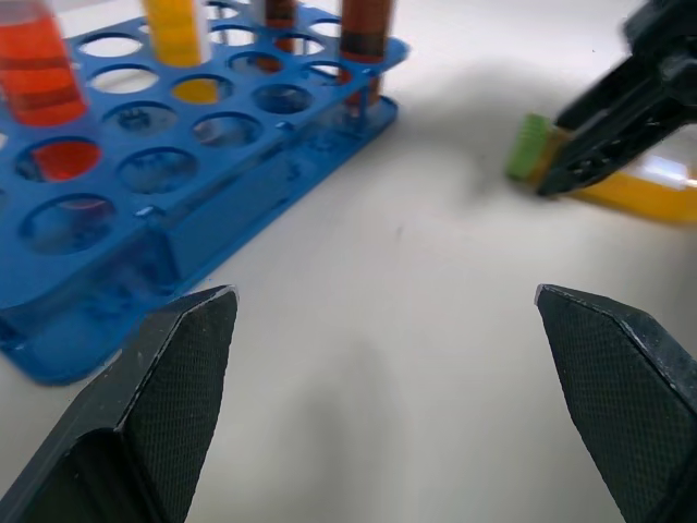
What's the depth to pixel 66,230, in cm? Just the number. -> 14.4
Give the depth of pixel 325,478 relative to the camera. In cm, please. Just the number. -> 13.1
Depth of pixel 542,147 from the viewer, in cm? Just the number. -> 22.5
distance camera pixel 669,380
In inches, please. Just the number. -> 2.4
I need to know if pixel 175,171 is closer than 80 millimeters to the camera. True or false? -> false
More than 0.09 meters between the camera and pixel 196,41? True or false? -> true
